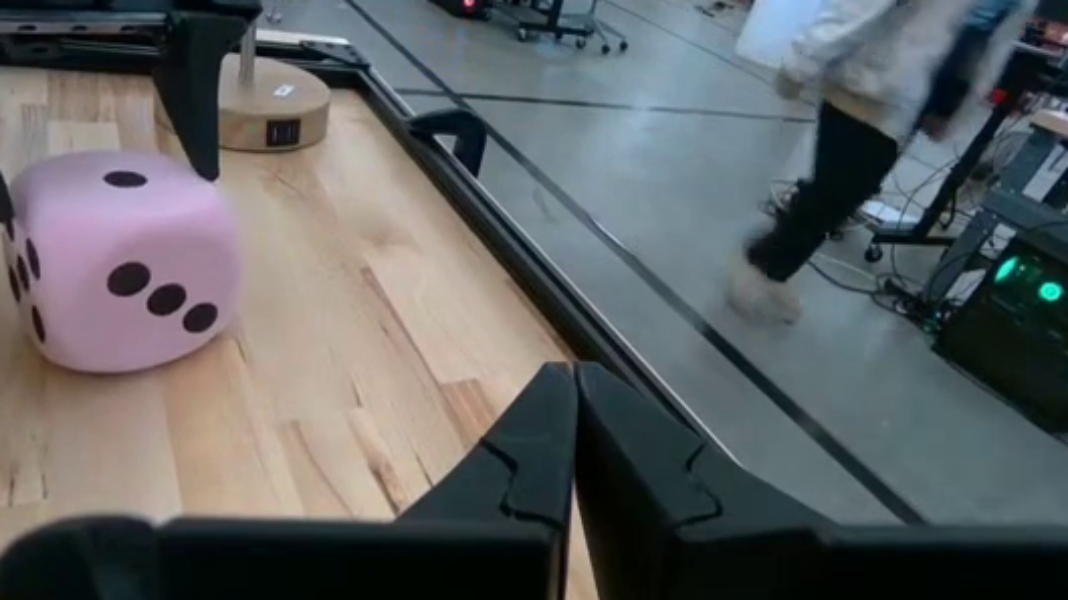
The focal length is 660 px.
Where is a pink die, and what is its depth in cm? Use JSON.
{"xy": [126, 233], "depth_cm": 26.5}
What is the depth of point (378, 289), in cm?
41.1
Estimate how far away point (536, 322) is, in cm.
42.6
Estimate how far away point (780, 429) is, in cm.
183.2
